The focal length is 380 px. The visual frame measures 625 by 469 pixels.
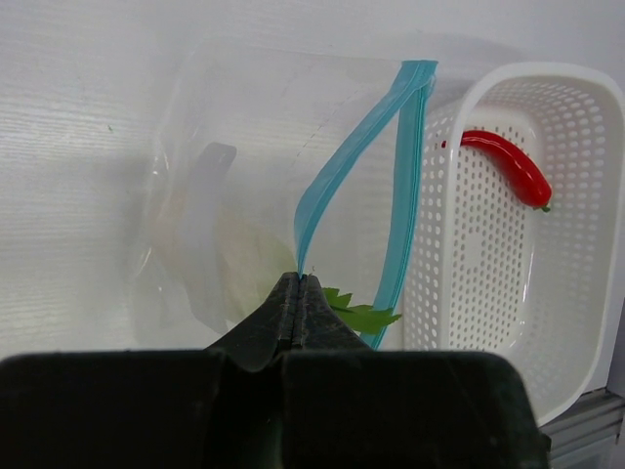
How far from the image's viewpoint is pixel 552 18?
0.41 meters

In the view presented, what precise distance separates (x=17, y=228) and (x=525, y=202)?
0.47m

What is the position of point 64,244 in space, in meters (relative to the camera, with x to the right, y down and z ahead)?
(-0.173, 0.003, 0.261)

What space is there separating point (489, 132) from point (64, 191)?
1.229 ft

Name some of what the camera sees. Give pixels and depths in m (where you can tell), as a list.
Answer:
- white basket [585, 292]: 0.427 m
- red chili [507, 166]: 0.401 m
- radish [361, 315]
- light blue zipper [353, 155]
- zip-top bag [244, 147]: 0.301 m

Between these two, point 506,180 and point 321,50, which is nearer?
point 321,50

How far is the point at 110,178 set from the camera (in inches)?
10.45

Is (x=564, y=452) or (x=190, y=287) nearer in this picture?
(x=190, y=287)

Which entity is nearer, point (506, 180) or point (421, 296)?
point (421, 296)

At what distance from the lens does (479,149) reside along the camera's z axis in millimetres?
388

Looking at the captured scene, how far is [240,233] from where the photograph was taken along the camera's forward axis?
311 mm

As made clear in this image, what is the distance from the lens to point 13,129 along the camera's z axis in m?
0.24

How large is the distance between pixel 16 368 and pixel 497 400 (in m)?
0.04

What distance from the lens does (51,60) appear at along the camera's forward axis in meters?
0.24

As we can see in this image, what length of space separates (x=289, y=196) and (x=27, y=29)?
0.664 ft

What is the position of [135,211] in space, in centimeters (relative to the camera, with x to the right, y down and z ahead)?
(-13.1, -2.1, 27.6)

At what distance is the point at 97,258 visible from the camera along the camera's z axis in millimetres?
271

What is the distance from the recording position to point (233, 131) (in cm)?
29.6
